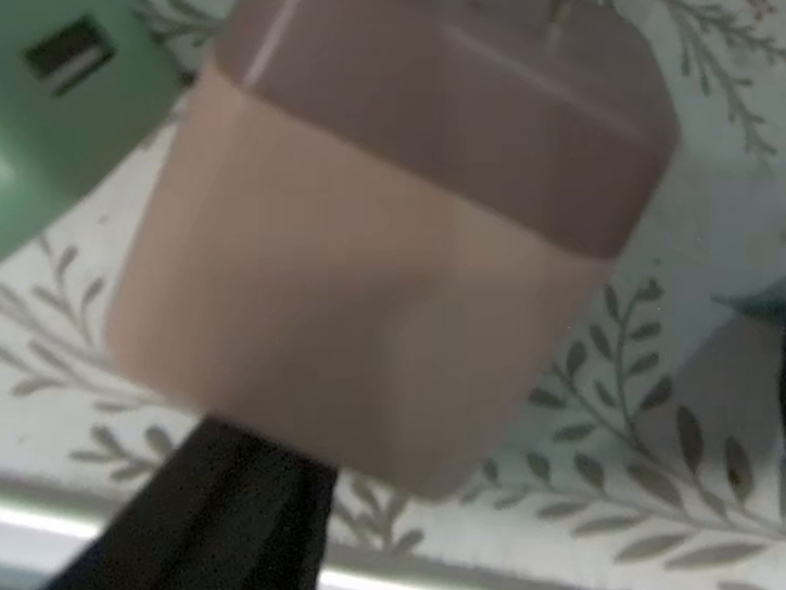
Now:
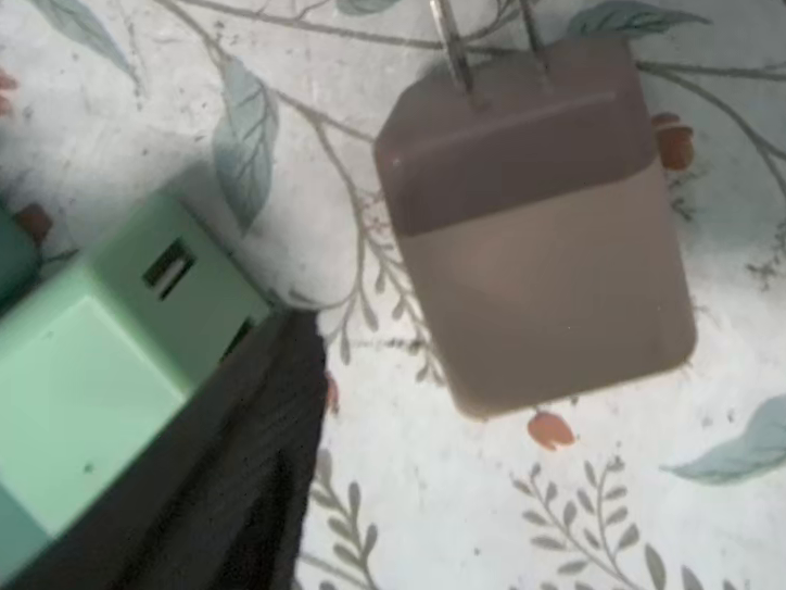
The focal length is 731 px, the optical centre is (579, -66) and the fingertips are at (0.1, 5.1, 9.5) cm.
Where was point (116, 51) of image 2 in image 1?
out of view
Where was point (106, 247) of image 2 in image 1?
out of view
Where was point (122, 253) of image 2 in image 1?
out of view
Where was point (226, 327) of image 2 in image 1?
[49, 19]
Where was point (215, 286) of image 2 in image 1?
out of view
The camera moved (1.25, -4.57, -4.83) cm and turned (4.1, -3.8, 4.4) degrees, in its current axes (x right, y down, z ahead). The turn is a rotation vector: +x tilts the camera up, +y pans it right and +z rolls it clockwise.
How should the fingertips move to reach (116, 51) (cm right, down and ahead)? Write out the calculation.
In image 1: out of view, so can't triangulate
Depth ≈ 13.1 cm
Right of the camera = (x − centre x) × depth ÷ focal length = (116 − 579) × 13.1 ÷ 731 = -8.3 cm
Down from the camera = (y − centre y) × depth ÷ focal length = (51 − (-66)) × 13.1 ÷ 731 = 2.1 cm
Offset = (right, down, depth) − fingertips = (-8.3, 2.1, 13.1) − (0.1, 5.1, 9.5) = (-8.4, -3.0, 3.6) cm
Is that point where the fingertips would close? no
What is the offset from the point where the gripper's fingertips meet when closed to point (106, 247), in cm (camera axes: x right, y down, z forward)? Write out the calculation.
In image 1: out of view, so can't triangulate
Depth ≈ 11.5 cm
Right of the camera ≈ -7.4 cm
Down from the camera ≈ 4.6 cm
Offset = (right, down, depth) − fingertips = (-7.4, 4.6, 11.5) − (0.1, 5.1, 9.5) = (-7.5, -0.5, 2.0) cm
Is that point where the fingertips would close? no
